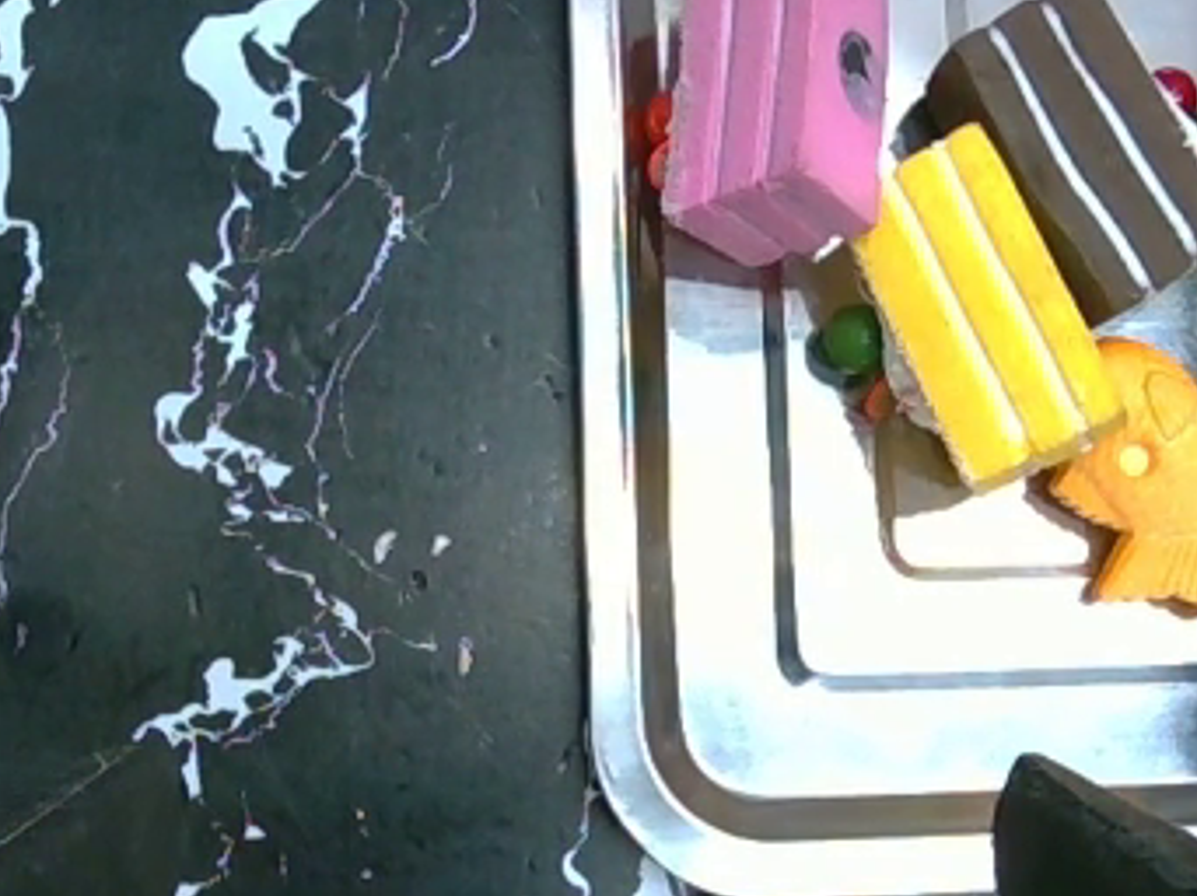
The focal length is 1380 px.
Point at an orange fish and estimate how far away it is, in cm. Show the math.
Pixel: (1156, 481)
Edges: (1133, 595), (1177, 365)
Span in pixels = √((1177 − 1133)² + (595 − 365)²) = 234 px
Actual span ≈ 4.8 cm
Depth = focal length × actual span ÷ span in pixels = 1380 × 4.8 ÷ 234 = 28.3 cm
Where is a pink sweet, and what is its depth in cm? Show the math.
Pixel: (782, 26)
Edges: (681, 63), (884, 76)
Span in pixels = √((884 − 681)² + (76 − 63)²) = 203 px
Actual span ≈ 3.9 cm
Depth = focal length × actual span ÷ span in pixels = 1380 × 3.9 ÷ 203 = 26.5 cm
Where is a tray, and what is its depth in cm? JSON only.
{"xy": [838, 645], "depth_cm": 29.1}
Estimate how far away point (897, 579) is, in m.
0.293
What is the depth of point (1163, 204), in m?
0.274
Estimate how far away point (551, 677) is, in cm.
28.8
